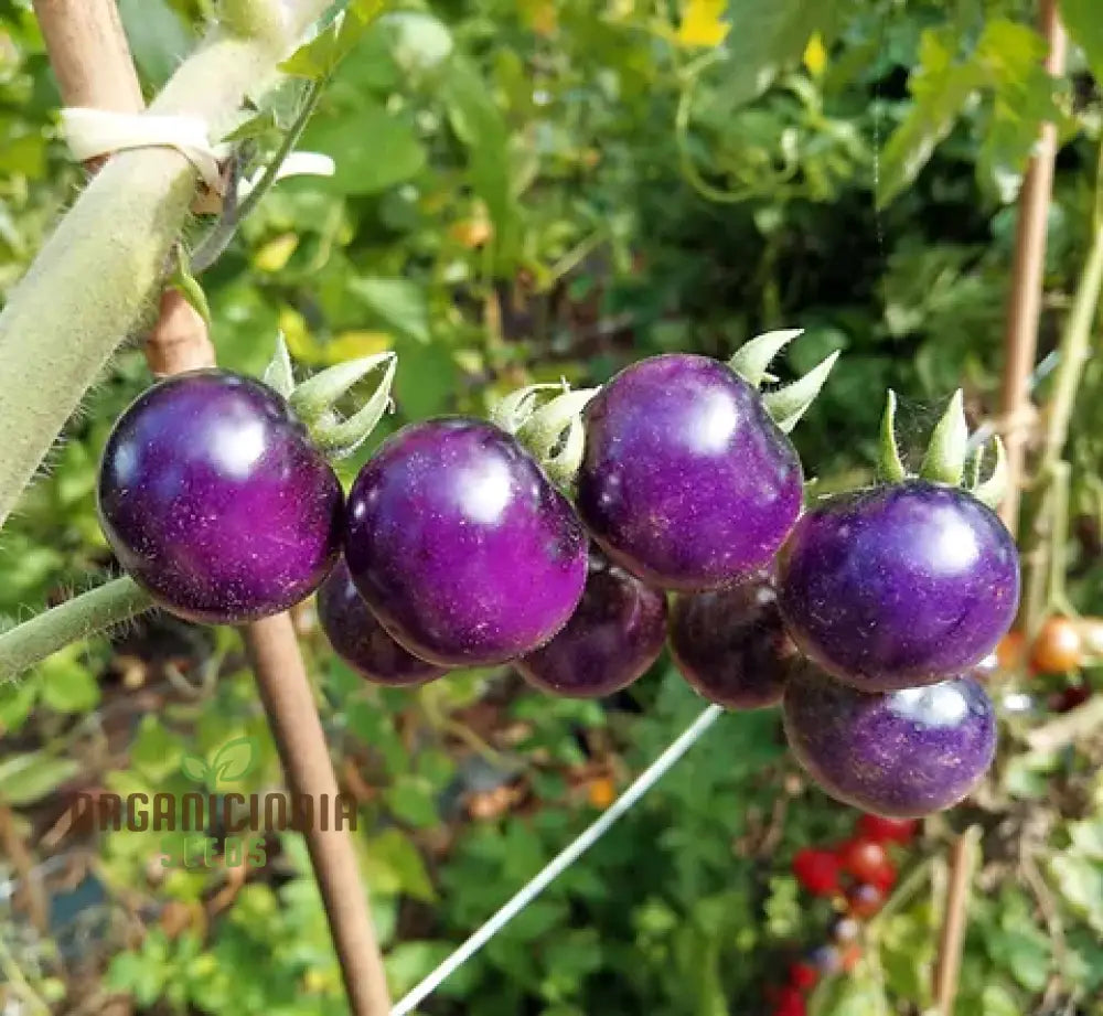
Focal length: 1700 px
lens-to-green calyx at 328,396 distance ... 19.0 cm.
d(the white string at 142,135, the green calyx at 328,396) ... 3.6 cm.
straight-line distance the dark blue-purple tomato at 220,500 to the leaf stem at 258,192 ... 3.8 cm.
